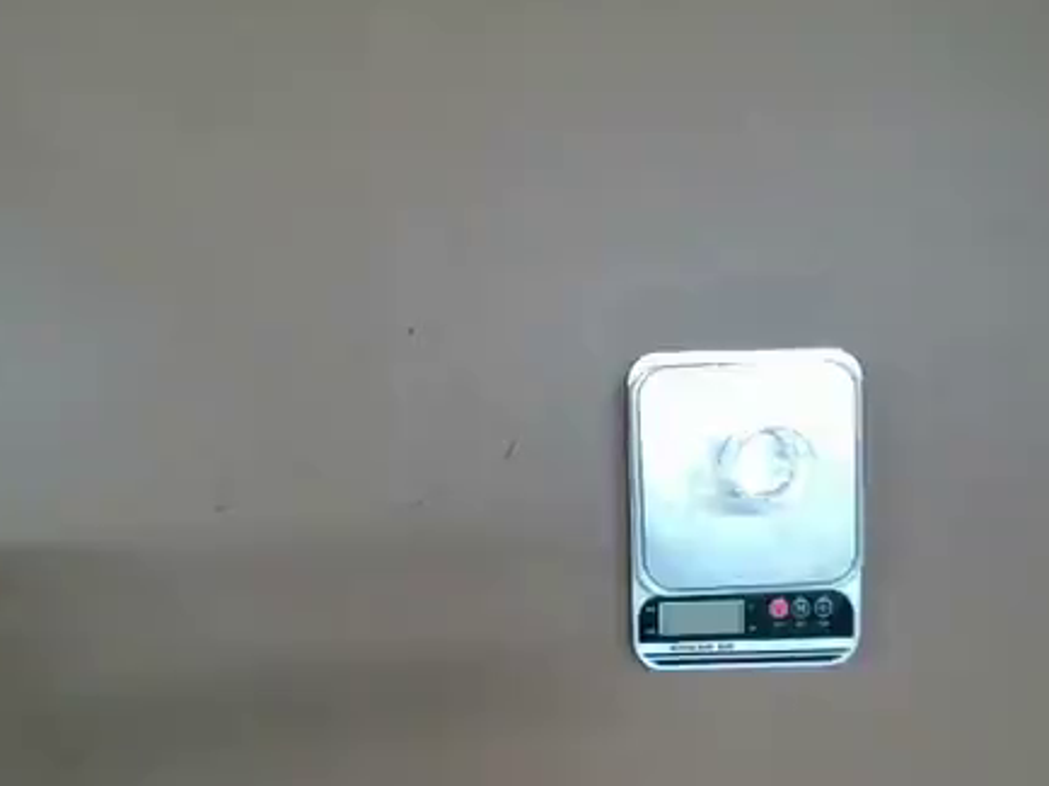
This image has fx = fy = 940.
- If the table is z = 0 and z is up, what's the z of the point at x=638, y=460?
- ~1.1 inches
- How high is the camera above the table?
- ~24.1 inches
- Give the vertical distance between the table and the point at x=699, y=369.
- ~1.2 inches
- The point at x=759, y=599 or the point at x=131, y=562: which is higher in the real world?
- The point at x=759, y=599
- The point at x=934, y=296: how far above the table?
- ~0.0 inches
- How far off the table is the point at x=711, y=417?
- ~1.2 inches
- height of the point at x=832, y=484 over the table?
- ~1.2 inches
